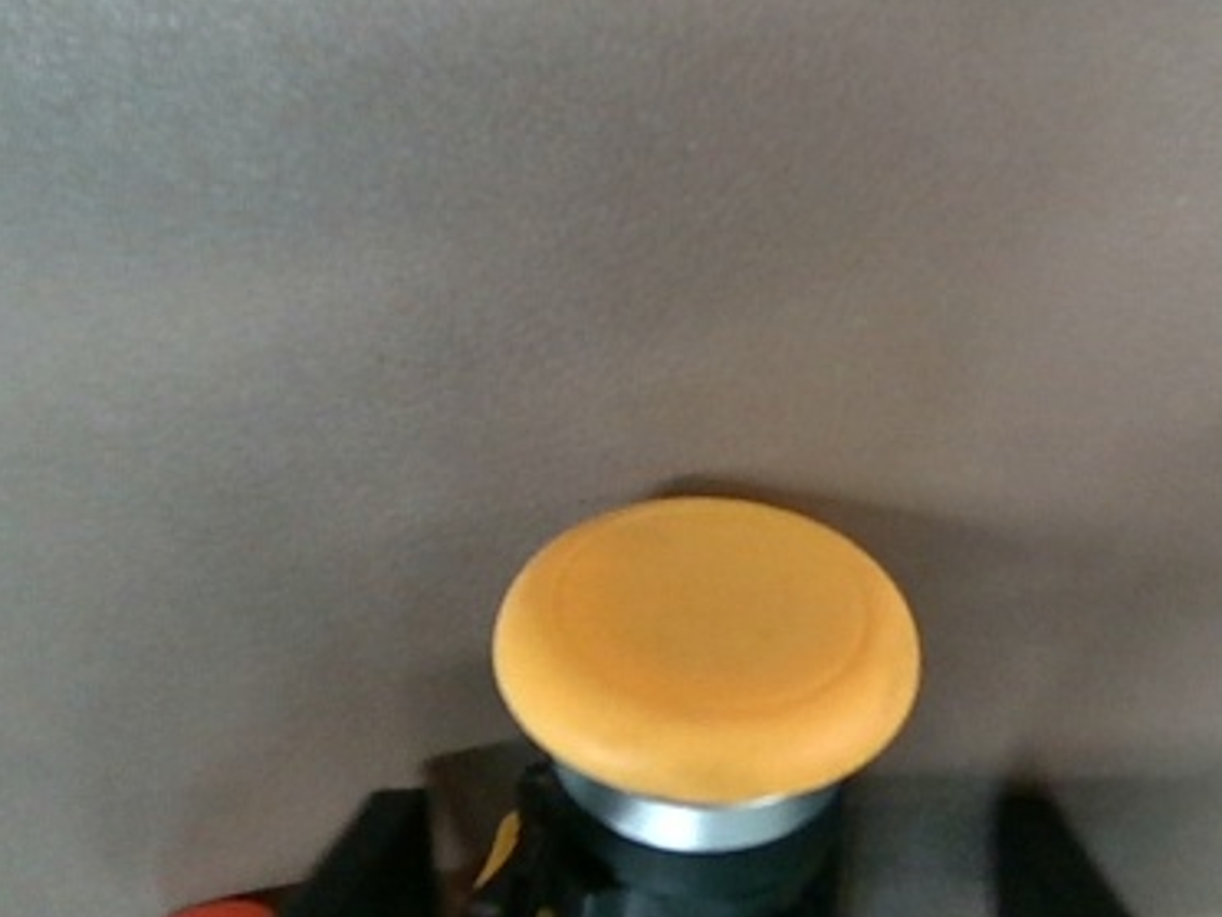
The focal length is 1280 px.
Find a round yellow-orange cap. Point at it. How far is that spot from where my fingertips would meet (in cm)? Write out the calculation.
Where the fingertips would meet: at (718, 837), depth ≈ 16.4 cm
Round yellow-orange cap: at (704, 652), depth ≈ 11.5 cm
Ahead = object depth − fingertip depth = 11.5 − 16.4 = -4.9 cm
Right of the fingertips ≈ 0.2 cm
Down from the fingertips ≈ -3.6 cm
Total distance = √(ahead² + right² + down²) = √((-4.9)² + 0.2² + (-3.6)²) = 6.1 cm
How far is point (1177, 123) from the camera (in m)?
0.114
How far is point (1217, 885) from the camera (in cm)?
14.6
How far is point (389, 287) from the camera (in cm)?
12.8
